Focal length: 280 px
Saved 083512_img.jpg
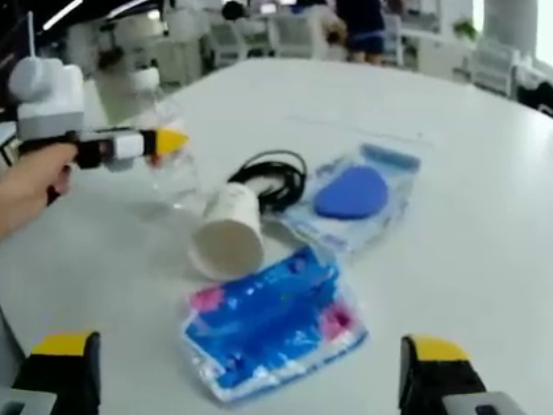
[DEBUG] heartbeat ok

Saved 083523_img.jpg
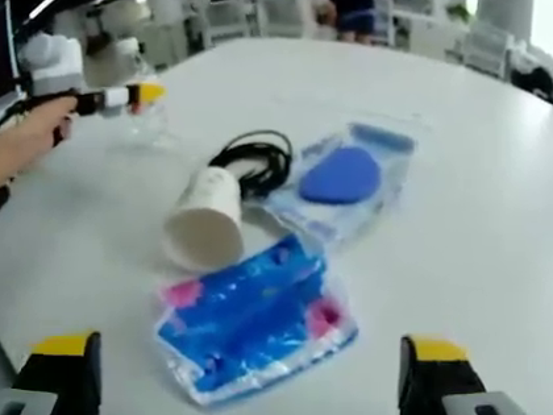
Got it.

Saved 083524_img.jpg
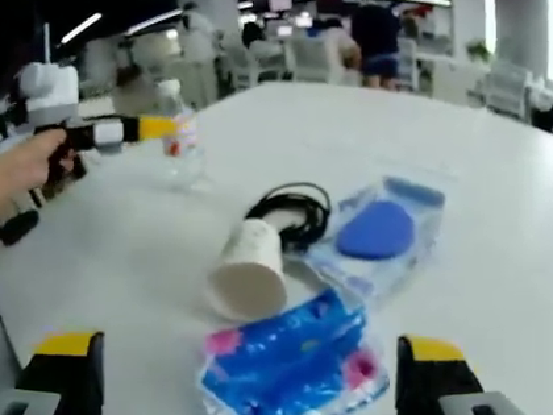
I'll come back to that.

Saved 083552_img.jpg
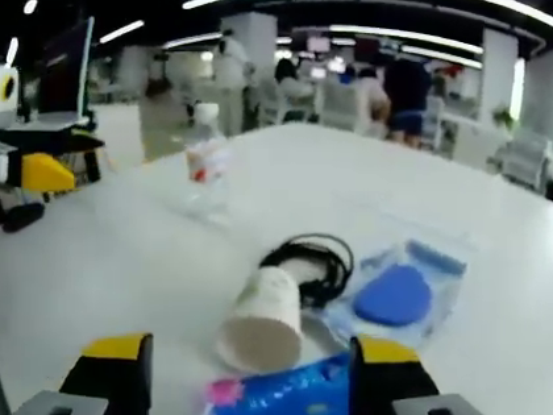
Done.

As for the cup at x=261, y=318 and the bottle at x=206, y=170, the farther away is the bottle.
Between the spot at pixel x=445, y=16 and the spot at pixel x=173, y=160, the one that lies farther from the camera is the spot at pixel x=445, y=16.
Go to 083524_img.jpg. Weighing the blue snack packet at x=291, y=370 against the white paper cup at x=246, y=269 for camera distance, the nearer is the blue snack packet.
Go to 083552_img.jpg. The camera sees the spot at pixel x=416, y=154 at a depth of 0.87 m.
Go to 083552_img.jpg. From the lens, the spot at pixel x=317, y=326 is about 0.26 m away.
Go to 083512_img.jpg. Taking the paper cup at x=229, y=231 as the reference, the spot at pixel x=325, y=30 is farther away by 2.03 m.
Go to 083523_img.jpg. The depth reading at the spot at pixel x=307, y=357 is 0.18 m.
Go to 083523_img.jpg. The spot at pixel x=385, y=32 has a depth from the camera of 2.28 m.
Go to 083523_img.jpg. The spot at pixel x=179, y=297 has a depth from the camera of 0.21 m.
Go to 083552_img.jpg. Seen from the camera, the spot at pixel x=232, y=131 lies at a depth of 3.77 m.
